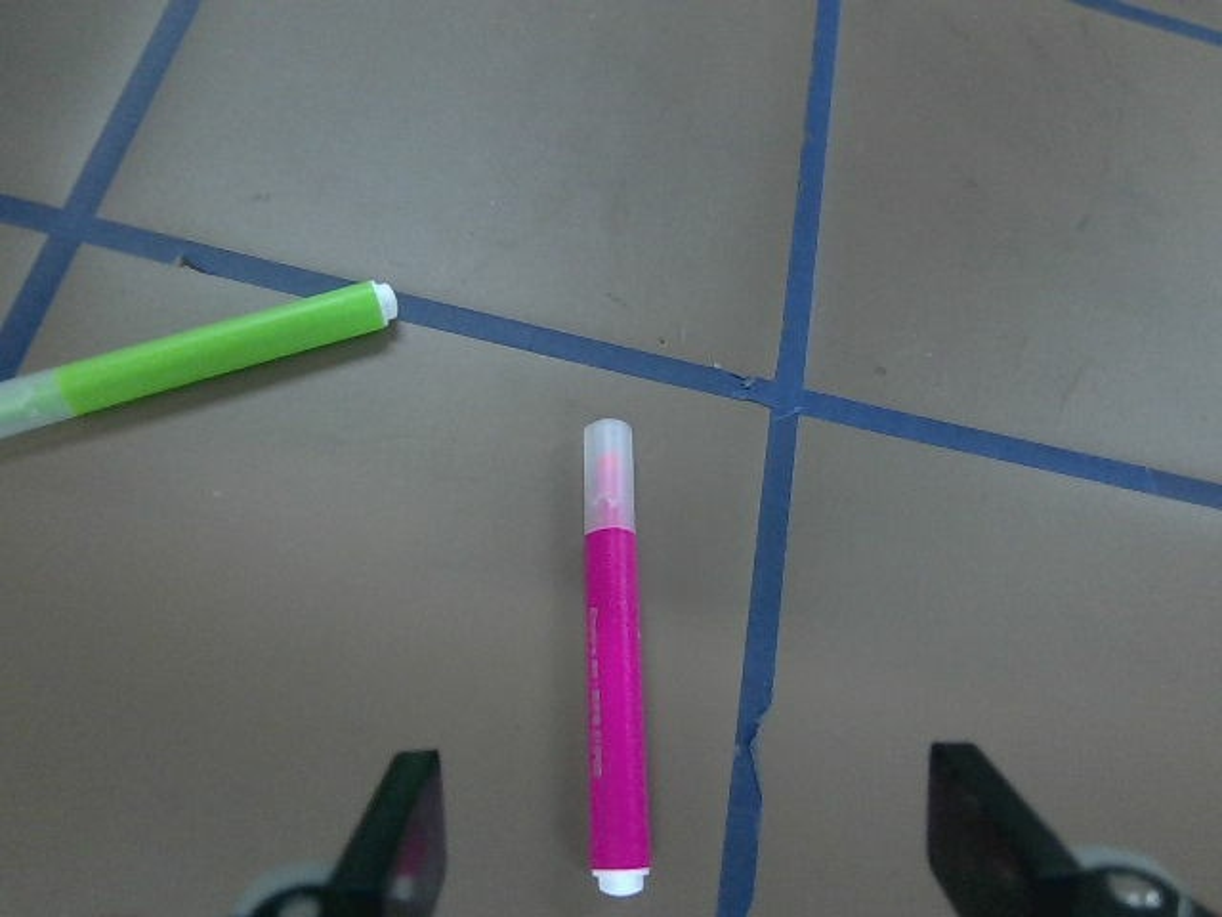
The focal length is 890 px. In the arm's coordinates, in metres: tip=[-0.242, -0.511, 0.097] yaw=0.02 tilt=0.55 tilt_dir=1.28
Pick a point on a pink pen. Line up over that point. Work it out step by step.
Pink pen: pixel (613, 616)
Going straight down, the gripper lands at: (601, 802)
Gap right in the image ≈ 0.003 m
Gap up in the image ≈ 0.050 m
Image right, in the arm's axes = (cos(yaw), sin(yaw)) = (cos(0.02), sin(0.02)) = (1.000, 0.020)
Image up, in the arm's axes = (-sin(yaw), cos(yaw)) = (-0.020, 1.000)
Move = gap right · image right + gap up · image up = 0.003 · (1.000, 0.020) + 0.050 · (-0.020, 1.000) = (0.002, 0.050) m
New position = tip + move = (-0.242, -0.511) + (0.002, 0.050) = (-0.240, -0.461) m
Distance to move = √(0.002² + 0.050²) = 0.050 m
Lined up to begin with (within 0.02 m)? 0.050 ≥ 0.02, so no
